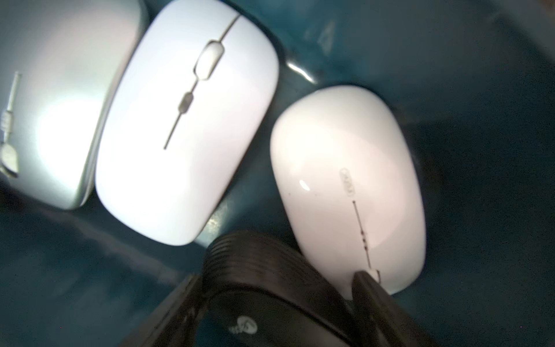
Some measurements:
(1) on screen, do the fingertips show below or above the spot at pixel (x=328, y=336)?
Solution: Above
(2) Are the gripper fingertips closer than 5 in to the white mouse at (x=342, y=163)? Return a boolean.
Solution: True
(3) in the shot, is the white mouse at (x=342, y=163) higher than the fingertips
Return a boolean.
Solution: True
